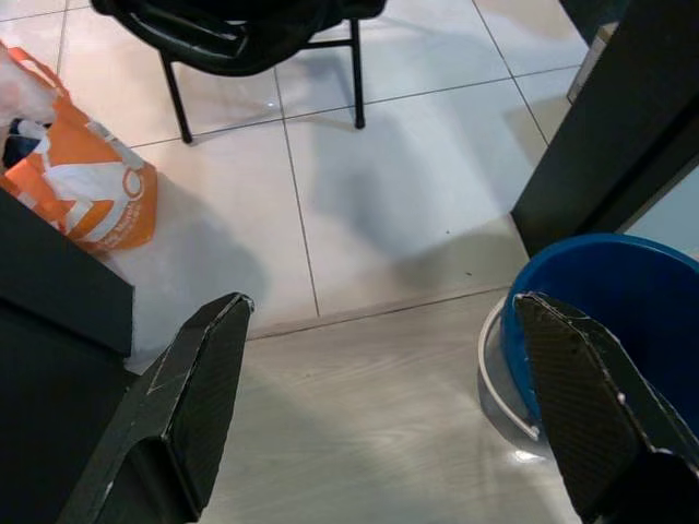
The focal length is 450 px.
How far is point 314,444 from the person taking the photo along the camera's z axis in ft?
2.497

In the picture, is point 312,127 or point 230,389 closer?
point 230,389

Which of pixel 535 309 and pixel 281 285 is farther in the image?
pixel 281 285

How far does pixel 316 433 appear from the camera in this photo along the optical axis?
76.8 centimetres

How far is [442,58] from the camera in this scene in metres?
1.131

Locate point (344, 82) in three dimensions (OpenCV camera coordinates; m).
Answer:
(-0.021, -0.449, 1.102)

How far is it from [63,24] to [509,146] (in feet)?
4.084

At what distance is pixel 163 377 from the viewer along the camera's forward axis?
75 mm

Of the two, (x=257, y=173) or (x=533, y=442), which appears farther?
(x=257, y=173)

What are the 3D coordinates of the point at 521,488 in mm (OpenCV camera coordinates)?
(277, 372, 720)

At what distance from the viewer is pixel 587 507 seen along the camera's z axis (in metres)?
0.082

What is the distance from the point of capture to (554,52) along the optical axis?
111.4 cm

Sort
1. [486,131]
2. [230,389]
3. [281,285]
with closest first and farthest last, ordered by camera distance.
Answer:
[230,389], [281,285], [486,131]

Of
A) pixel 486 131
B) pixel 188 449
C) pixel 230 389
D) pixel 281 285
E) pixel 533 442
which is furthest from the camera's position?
pixel 486 131

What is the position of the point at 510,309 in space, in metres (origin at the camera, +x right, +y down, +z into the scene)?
(0.193, 0.059, 0.541)

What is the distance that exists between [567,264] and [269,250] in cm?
55.7

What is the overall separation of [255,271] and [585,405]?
0.849 m

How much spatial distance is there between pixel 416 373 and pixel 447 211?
0.351 m

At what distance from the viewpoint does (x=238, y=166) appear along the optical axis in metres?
0.994

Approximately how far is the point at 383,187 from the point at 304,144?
0.707 feet

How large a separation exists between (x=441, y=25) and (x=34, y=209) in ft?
3.446

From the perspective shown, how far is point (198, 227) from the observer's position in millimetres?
931

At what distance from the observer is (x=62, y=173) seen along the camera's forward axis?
2.253 ft
